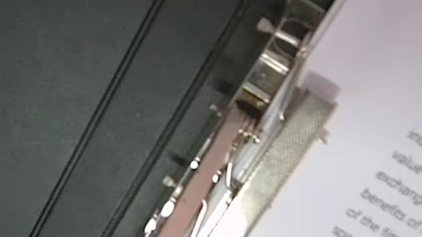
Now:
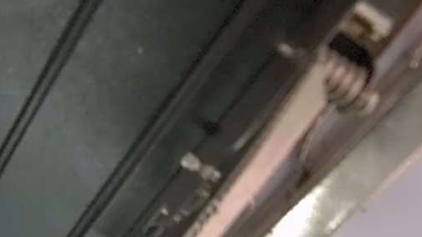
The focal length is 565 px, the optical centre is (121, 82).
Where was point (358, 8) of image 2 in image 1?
[245, 86]
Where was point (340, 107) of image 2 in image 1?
[245, 143]
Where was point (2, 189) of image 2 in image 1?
[58, 208]
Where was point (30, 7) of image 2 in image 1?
[78, 93]
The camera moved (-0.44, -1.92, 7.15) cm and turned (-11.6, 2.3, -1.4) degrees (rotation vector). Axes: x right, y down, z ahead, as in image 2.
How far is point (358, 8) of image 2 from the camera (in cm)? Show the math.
In image 1: (245, 86)
Lens distortion: small, but non-square pixels can throw off triangulation
Depth by eye ≈ 7.4 cm
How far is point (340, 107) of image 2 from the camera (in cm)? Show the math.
In image 1: (245, 143)
Lens distortion: small
With the camera's turn undone = (245, 143) rotated by (11.6, -2.3, 1.4) degrees = (221, 31)
Shift in x = 221 - 340 = -119 px
Pixels from centre = 221 - 121 = 100 px
Depth = (focal length * move right - pixels from centre * move ahead) / shift = (565 * (-0.44) - 100 * 7.15) / (-119) = (-248.6 - 715) / (-119) = -963.6 / (-119) = 8.1 cm
